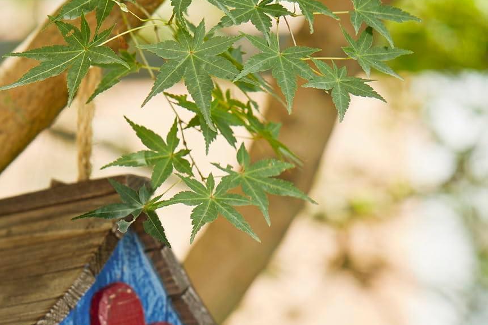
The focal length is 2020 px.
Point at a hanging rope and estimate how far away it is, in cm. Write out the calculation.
Location: (85, 124)
Edges: (82, 181), (91, 68)
Size in pixels = sqrt((91 - 82)^2 + (181 - 68)^2) = 113 px
Physical size ≈ 5.5 cm
Depth = focal length * physical size / size in pixels = 2020 * 5.5 / 113 = 98.3 cm
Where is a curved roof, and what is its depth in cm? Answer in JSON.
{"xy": [24, 313], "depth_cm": 91.9}
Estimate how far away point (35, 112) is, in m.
0.980
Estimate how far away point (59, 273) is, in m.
0.940
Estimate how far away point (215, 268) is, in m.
1.215
